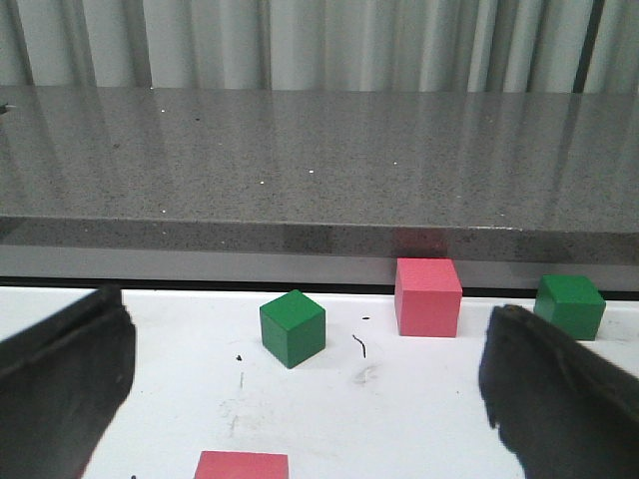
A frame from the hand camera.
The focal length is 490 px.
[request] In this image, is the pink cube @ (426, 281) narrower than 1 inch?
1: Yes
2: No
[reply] 2
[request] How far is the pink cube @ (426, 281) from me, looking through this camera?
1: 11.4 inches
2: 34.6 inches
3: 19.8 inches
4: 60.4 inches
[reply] 3
